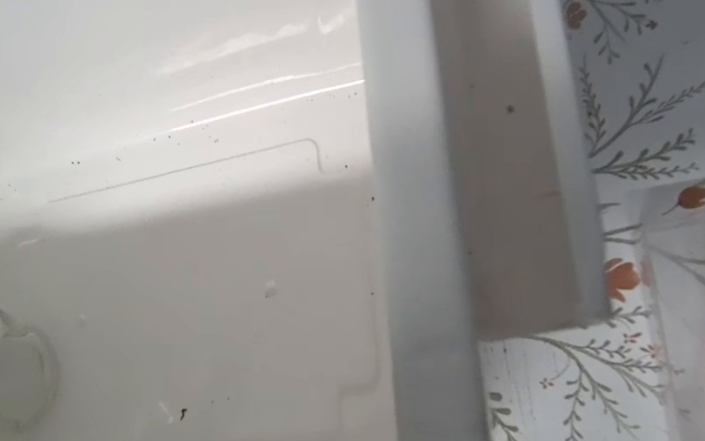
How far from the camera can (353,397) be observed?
259mm

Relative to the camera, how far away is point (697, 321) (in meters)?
0.228

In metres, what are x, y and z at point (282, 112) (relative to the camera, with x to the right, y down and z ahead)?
(-0.037, -0.050, 0.303)

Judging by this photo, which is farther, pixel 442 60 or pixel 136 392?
pixel 136 392

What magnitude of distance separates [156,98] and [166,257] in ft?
0.253

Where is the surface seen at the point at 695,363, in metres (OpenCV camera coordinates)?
(0.130, 0.052, 0.224)

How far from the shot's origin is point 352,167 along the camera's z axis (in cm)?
28.6

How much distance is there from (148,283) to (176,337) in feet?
0.107

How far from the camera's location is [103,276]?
0.312 m

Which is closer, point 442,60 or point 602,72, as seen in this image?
point 442,60

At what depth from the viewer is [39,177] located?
13.42 inches

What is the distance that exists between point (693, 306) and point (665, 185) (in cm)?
4.7

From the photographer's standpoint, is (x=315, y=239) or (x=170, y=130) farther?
(x=170, y=130)

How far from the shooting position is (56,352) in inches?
12.20

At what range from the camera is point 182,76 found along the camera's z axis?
29.2 cm

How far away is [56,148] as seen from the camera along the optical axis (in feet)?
1.098

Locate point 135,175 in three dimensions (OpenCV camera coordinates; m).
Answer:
(-0.121, -0.022, 0.322)

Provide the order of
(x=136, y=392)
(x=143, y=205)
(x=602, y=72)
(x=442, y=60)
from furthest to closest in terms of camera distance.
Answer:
(x=143, y=205) > (x=136, y=392) > (x=602, y=72) > (x=442, y=60)

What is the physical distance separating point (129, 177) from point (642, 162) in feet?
0.835

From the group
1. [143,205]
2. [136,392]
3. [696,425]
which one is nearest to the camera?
[696,425]

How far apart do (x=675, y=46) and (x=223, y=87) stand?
20.7cm

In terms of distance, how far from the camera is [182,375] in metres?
0.284

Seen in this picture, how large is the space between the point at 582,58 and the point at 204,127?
0.616 ft
